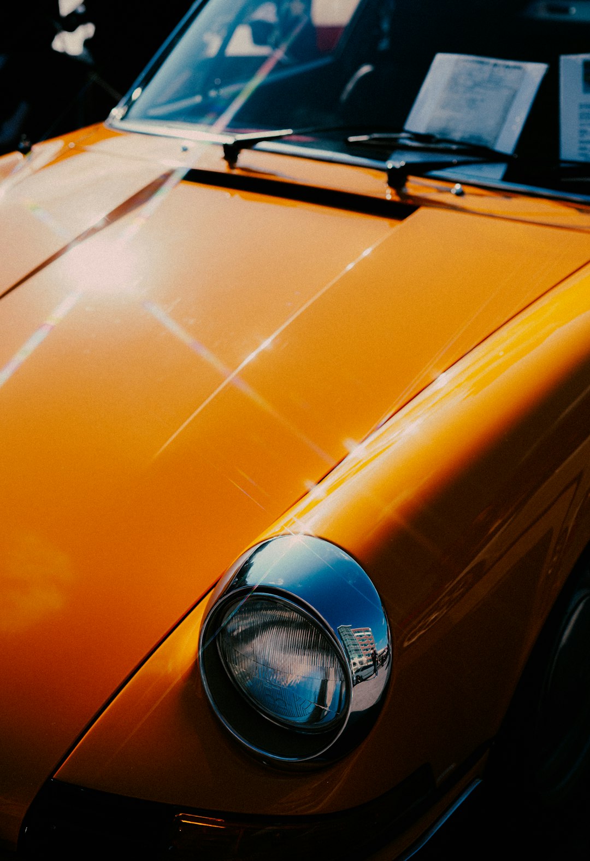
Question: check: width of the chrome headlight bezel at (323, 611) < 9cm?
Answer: No

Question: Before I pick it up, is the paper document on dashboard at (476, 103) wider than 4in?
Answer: Yes

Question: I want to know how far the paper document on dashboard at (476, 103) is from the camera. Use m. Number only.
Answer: 1.92

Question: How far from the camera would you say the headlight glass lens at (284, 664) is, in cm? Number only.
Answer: 136

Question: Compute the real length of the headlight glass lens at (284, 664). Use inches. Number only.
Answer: 7

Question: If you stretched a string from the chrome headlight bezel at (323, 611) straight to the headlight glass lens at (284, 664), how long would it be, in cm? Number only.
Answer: 8

